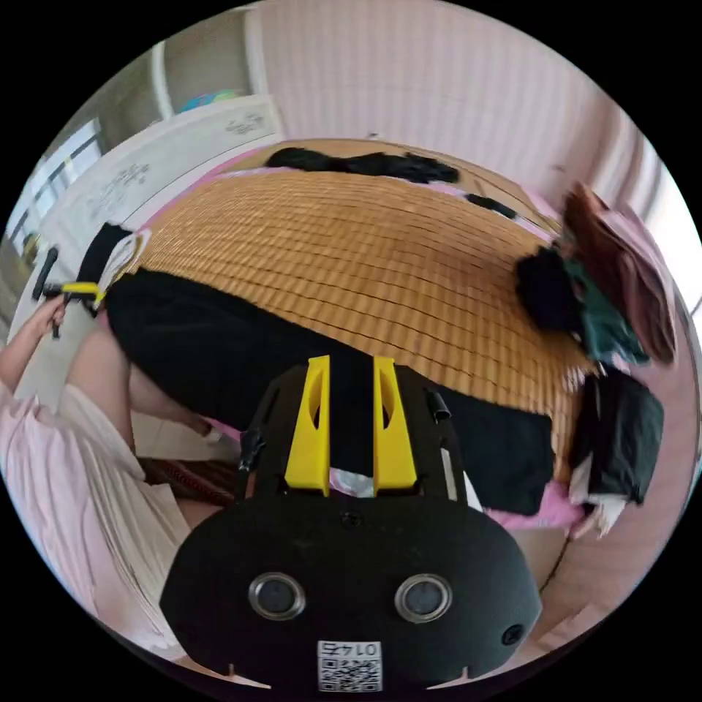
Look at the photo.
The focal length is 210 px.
the camera and pixel (419, 503) more than 8.6 cm apart?
A: No
B: Yes
A
the camera and pixel (196, 279) more than 20 cm apart?
A: No
B: Yes
B
the camera and pixel (297, 501) more than 12 cm apart?
A: No
B: Yes
A
the camera and pixel (435, 503) more than 2.8 cm apart?
A: No
B: Yes
B
the camera and pixel (356, 511) more than 2 cm apart?
A: No
B: Yes
B
the camera and pixel (488, 415) more than 20 cm apart?
A: Yes
B: No
A
Range to pixel (350, 505)?
A: 4.7 cm
B: 8.7 cm
C: 2.6 cm
A
Estimate the real-world distance between pixel (196, 279) and pixel (350, 505).
A: 50.9 cm
B: 85.6 cm
C: 143.7 cm
A
